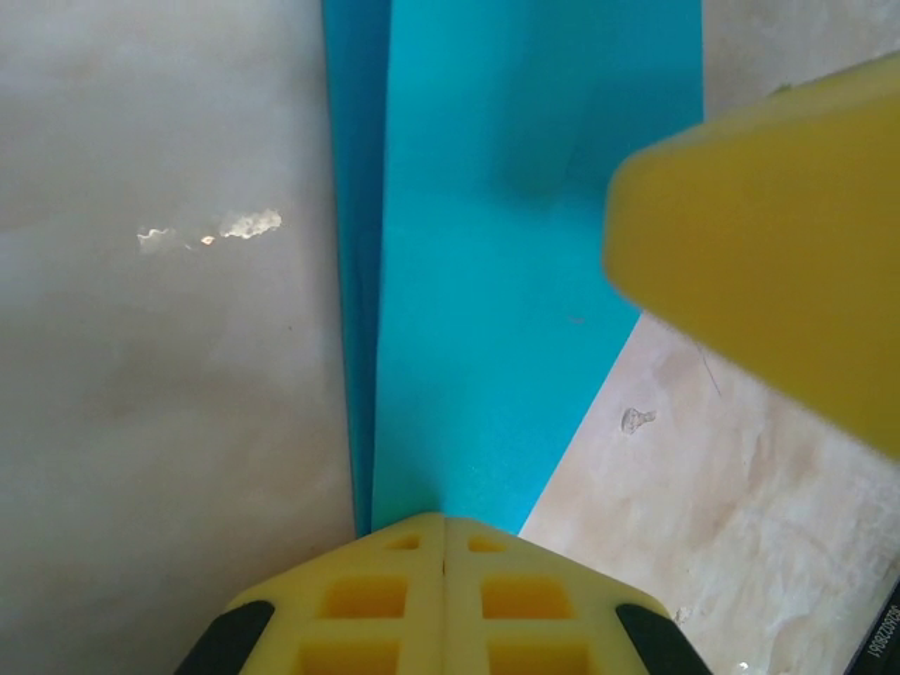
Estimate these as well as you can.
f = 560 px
would 0.66 in of forward travel leave the gripper short of the blue paper @ column 521, row 99 yes
aligned with the blue paper @ column 521, row 99 within 1.1 in? no
